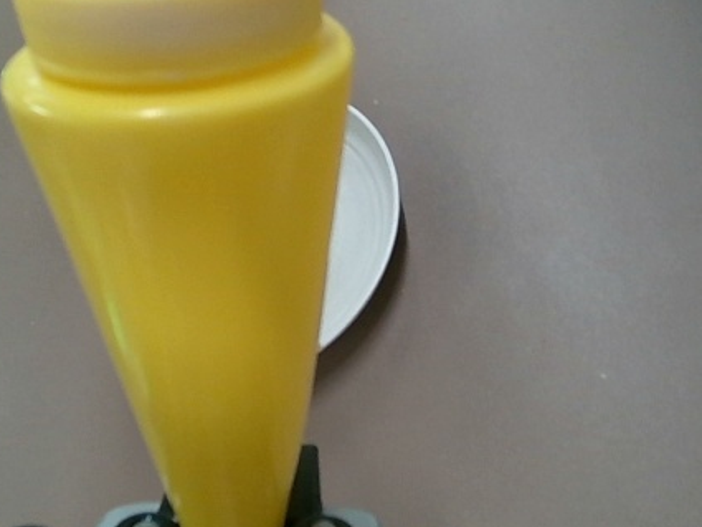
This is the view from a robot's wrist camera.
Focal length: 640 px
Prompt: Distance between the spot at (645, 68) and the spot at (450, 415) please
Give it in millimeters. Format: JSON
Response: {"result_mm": 219}

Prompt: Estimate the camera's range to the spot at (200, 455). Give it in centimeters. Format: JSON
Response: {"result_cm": 10}

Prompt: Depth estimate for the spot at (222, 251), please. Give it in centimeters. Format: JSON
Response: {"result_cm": 8}

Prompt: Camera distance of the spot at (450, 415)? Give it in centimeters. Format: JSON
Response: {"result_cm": 32}

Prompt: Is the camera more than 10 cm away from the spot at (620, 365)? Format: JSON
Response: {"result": true}

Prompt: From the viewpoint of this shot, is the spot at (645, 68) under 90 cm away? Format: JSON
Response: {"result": true}

